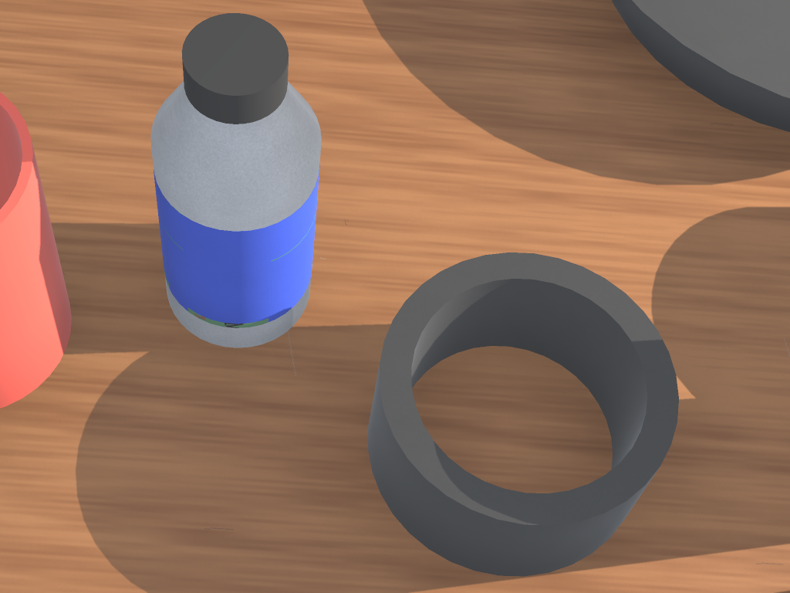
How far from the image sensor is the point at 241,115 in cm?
38.3

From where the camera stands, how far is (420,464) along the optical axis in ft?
1.355

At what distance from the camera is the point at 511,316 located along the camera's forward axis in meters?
0.471

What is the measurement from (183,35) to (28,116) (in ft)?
0.235

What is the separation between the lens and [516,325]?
477mm

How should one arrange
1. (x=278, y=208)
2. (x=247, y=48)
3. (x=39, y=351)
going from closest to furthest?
(x=247, y=48), (x=278, y=208), (x=39, y=351)

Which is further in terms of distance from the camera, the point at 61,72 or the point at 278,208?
the point at 61,72

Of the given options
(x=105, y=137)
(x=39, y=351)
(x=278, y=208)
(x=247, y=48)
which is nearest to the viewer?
(x=247, y=48)

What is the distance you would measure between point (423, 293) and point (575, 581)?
108 millimetres

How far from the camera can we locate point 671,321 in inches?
19.80

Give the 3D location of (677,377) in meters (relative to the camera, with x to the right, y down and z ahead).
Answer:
(0.103, 0.030, 0.491)

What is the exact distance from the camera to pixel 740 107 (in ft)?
1.788

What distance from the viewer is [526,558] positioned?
0.433 m

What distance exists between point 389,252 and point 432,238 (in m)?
0.018

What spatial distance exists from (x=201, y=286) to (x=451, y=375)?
0.097 m

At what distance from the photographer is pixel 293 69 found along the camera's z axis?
54.5 cm

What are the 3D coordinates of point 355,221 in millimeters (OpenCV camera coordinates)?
(-15, -28, 512)

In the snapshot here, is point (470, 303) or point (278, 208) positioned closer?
point (278, 208)

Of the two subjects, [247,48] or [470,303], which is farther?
[470,303]

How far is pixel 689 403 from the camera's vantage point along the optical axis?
0.486 metres

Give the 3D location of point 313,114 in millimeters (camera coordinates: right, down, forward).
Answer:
(-25, -56, 420)

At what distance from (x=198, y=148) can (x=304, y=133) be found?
0.108 feet

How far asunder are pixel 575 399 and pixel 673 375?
0.054 m
